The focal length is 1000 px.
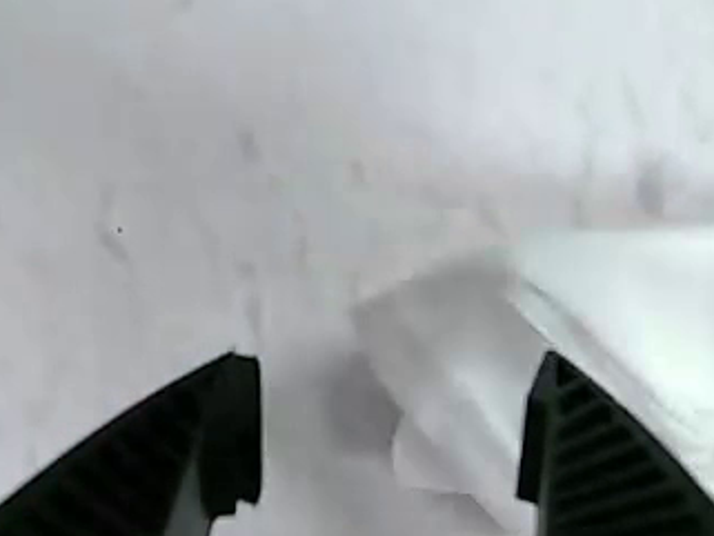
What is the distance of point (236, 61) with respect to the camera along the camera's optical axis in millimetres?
310

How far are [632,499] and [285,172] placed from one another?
217 mm

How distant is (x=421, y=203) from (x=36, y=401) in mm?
131

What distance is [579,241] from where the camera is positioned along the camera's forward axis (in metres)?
0.319

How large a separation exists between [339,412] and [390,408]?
1.6 cm

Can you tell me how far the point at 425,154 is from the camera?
31.5 cm

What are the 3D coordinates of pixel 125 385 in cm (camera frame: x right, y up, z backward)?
(-6.9, -3.5, -29.8)

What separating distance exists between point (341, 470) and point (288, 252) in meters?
0.068

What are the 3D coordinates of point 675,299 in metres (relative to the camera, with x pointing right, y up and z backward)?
(0.099, -0.010, -0.321)

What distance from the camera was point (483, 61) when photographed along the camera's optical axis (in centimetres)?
31.9

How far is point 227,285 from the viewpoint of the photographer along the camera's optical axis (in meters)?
0.304

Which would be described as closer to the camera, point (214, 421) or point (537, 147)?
point (214, 421)

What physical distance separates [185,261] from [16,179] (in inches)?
2.23

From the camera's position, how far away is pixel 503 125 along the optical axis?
0.319 meters

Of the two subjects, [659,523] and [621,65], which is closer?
[659,523]

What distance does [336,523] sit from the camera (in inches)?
11.91

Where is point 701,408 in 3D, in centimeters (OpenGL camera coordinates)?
(10.6, -4.3, -31.9)

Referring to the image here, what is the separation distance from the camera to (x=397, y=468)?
306mm

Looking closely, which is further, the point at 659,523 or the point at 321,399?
the point at 321,399

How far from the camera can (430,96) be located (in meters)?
0.316

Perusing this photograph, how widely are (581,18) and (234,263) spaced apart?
136 millimetres
